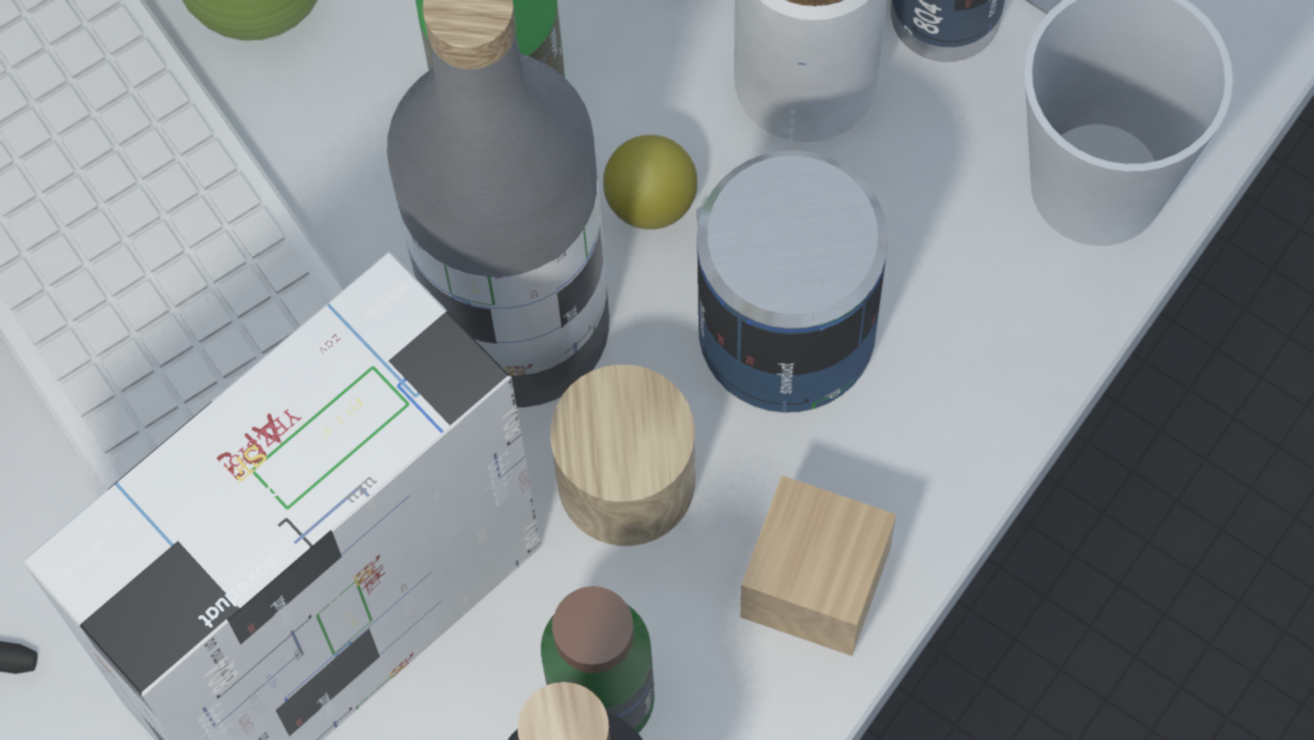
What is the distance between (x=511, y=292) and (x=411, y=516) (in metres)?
0.10

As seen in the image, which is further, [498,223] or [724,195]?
[724,195]

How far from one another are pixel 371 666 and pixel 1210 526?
1133 millimetres

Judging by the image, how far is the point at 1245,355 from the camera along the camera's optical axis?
234.9cm

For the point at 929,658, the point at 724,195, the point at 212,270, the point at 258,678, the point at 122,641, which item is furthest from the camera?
the point at 929,658

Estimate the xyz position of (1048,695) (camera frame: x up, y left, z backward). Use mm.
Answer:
(-224, -270, -2268)

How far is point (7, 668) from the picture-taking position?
1321 millimetres

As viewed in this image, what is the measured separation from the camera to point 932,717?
7.427 ft

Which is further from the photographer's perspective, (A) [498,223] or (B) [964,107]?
(B) [964,107]

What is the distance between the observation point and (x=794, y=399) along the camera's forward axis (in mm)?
1342

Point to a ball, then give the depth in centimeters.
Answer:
(649, 181), 135.6 centimeters

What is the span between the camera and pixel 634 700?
1263mm

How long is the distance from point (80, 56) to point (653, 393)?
301 mm

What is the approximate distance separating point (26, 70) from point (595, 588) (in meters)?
0.37

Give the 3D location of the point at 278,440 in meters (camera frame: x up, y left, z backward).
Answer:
(-0.025, 0.131, -1.139)

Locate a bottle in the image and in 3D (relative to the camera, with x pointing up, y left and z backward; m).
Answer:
[503, 199], at (0.061, 0.055, -1.175)

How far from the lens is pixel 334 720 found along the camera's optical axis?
1.31 m

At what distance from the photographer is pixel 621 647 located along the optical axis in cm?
121.6

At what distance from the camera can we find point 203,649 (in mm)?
1121
